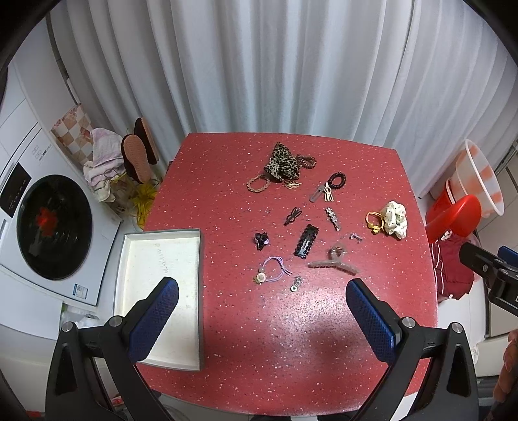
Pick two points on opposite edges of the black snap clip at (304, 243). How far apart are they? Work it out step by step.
True size ≈ 7.9 cm
Opposite edges: (298, 257), (313, 225)
Size in the image = sqrt((313 - 298)^2 + (257 - 225)^2) = 35 px
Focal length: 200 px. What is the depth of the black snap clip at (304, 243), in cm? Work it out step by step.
Distance = focal length * true size / size in the image = 200 * 7.9 / 35 = 45.1 cm
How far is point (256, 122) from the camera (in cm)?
84.7
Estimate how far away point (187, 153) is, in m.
0.590
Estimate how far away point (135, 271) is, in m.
0.397
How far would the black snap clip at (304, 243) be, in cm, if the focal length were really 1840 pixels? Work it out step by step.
Distance = focal length * true size / size in the image = 1840 * 7.9 / 35 = 415.3 cm
